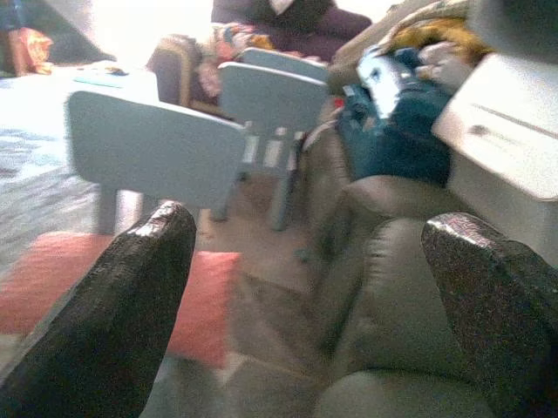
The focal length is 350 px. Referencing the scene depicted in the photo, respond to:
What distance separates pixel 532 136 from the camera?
55.9 centimetres

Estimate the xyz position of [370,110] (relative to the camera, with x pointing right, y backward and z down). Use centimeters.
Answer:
(24.9, -99.8, -26.0)

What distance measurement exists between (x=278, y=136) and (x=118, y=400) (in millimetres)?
1265

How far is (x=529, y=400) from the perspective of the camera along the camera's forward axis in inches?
2.56

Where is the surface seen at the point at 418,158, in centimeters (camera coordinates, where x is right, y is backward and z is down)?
(33.3, -86.6, -10.6)

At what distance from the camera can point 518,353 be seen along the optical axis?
0.218 feet

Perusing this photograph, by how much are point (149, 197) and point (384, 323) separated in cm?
53.0

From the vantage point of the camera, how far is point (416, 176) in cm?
88.6

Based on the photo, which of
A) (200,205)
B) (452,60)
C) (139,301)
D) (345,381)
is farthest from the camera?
(452,60)

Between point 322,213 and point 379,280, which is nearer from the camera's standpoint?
point 379,280

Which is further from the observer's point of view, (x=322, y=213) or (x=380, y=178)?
(x=322, y=213)

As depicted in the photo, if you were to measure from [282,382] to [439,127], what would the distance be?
0.75 m

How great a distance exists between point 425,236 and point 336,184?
0.92 meters

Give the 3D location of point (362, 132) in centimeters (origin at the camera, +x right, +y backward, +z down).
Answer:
(22.8, -100.5, -19.8)

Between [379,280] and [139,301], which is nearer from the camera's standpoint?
[139,301]

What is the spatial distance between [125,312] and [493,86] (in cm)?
78.8

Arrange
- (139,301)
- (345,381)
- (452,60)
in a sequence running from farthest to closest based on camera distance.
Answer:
(452,60)
(345,381)
(139,301)

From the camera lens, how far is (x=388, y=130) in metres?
0.85

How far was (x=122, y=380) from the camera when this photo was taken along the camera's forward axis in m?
0.06

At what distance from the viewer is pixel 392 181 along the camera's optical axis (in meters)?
0.80

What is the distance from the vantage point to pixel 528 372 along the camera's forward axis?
6.4cm

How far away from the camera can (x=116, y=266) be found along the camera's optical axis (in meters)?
0.07
